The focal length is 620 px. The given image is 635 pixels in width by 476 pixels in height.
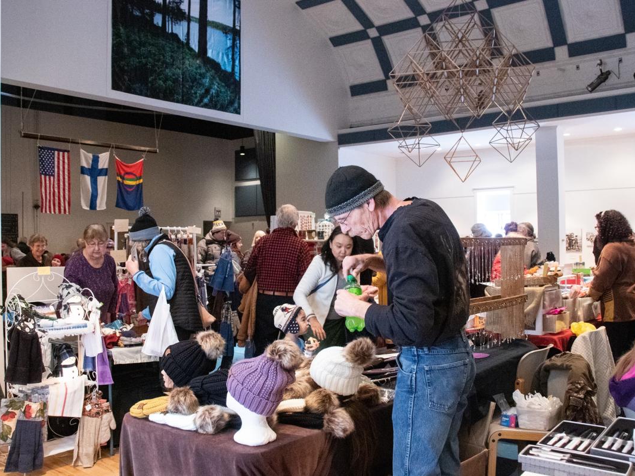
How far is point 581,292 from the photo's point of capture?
5.46 meters

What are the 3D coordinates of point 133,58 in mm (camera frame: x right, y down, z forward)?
(-2338, -2277, 7804)

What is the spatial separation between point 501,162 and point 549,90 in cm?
242

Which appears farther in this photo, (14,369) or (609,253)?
(609,253)

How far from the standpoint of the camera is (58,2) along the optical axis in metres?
6.91

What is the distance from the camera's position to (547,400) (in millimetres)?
3127

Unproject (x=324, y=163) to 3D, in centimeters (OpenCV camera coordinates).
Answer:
(13, -139, 1158)

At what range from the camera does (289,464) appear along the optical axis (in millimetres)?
2149

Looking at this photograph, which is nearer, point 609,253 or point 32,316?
point 32,316

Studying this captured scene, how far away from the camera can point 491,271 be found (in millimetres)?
3913

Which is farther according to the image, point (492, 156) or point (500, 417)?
point (492, 156)

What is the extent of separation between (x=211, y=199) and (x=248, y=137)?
1.82 meters

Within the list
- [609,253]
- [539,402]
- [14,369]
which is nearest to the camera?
[539,402]

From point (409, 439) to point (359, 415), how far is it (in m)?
0.56

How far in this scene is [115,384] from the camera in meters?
4.48

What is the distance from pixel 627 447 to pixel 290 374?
46.4 inches

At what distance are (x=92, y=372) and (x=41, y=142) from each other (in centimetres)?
914

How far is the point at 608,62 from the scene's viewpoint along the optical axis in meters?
9.28

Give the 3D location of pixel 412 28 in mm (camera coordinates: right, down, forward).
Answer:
(1574, -3489, 10339)

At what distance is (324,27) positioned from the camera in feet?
36.3

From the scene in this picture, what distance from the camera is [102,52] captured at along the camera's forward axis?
24.3 feet

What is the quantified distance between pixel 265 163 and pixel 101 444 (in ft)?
28.0

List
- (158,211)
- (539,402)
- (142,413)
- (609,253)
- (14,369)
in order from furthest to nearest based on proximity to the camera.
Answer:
(158,211) > (609,253) > (14,369) > (539,402) > (142,413)
